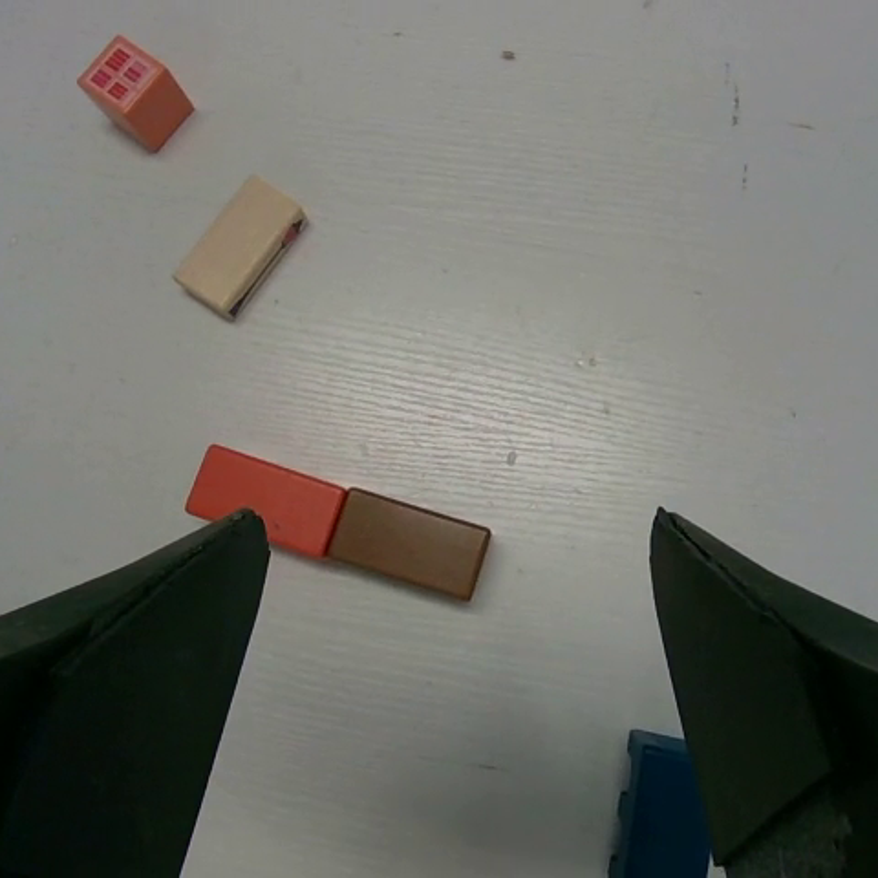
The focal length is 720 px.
In a left-right mirrored copy of the photo, which side of the brown block @ <419, 547> is the orange cube @ <127, 81> on, right or left?

right

If the image is revealed gradually from the bottom up, which of the orange-red block @ <297, 503> or the orange cube @ <127, 81> appears first?

the orange-red block

On the horizontal interval spanning the centers of the orange cube @ <127, 81> and the orange-red block @ <297, 503>, which end, right or left, is the orange cube @ <127, 81> at?

left

Which side should I shove the orange-red block @ <297, 503> from, right or left, so it slides out of the frame across the closer side edge?

right

